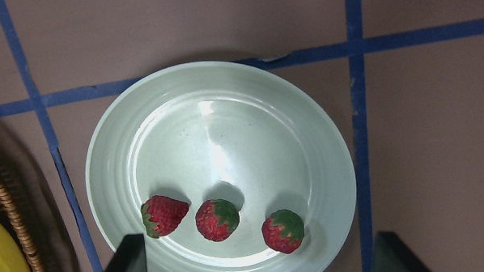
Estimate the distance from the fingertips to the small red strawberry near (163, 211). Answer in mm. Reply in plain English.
The small red strawberry near (163, 211) lies roughly 139 millimetres from the fingertips.
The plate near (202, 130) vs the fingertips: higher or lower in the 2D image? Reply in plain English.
In the 2D image, the plate near (202, 130) appears higher than the fingertips.
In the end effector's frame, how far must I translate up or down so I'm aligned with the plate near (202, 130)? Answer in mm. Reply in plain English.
The TCP, moving up or down in the tool frame to center on the plate near (202, 130), needs to go 28 millimetres up.
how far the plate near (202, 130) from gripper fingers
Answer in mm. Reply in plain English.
The distance separating the plate near (202, 130) from the fingertips is 133 millimetres.
